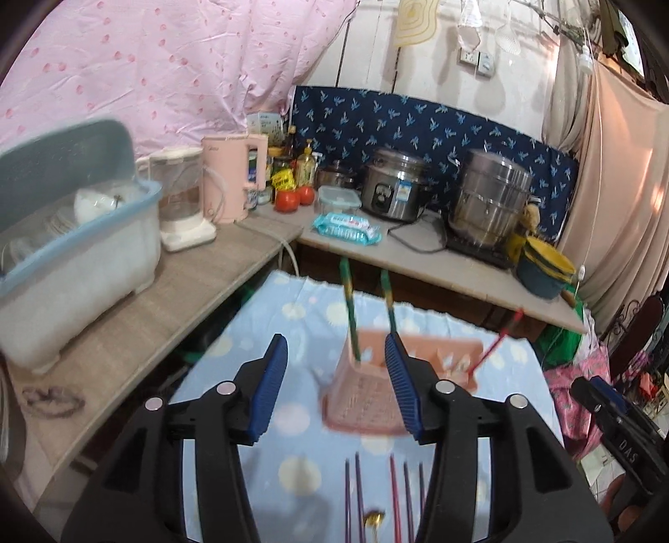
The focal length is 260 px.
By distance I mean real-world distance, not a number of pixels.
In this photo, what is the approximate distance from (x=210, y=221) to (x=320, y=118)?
0.816 m

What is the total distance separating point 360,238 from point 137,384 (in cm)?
65.7

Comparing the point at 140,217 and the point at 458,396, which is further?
the point at 140,217

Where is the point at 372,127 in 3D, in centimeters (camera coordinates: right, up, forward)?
(17.4, 66.6, 104.9)

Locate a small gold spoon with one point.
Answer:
(374, 520)

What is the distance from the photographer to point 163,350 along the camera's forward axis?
0.303 m

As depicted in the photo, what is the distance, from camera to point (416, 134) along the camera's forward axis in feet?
3.273

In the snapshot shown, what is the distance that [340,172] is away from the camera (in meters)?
1.094

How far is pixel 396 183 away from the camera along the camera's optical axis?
0.868 meters

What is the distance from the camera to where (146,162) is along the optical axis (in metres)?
0.441

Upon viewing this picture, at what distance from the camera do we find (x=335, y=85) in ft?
3.508

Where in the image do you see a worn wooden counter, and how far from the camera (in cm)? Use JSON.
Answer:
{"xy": [138, 318], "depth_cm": 33.2}

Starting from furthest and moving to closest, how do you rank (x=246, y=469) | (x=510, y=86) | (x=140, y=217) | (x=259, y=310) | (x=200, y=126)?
(x=510, y=86) → (x=200, y=126) → (x=259, y=310) → (x=140, y=217) → (x=246, y=469)

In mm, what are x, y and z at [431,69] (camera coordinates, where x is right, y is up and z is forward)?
(468, 977, 898)

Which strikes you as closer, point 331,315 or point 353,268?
point 331,315

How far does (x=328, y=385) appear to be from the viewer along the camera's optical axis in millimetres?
363

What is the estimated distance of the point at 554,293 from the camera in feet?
2.172

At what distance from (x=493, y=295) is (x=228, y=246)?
72.9cm

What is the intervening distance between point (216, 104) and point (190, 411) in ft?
2.957
